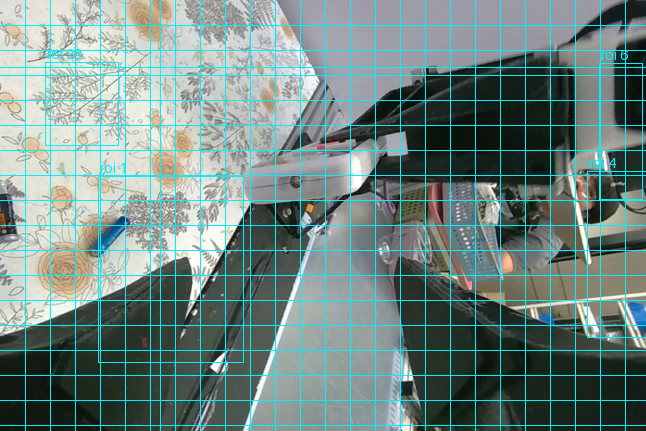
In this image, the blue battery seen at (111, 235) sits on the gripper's left.
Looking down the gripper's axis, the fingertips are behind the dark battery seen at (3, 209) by 89 mm.
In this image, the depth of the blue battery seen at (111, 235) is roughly 318 mm.
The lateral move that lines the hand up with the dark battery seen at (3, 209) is 199 mm left.
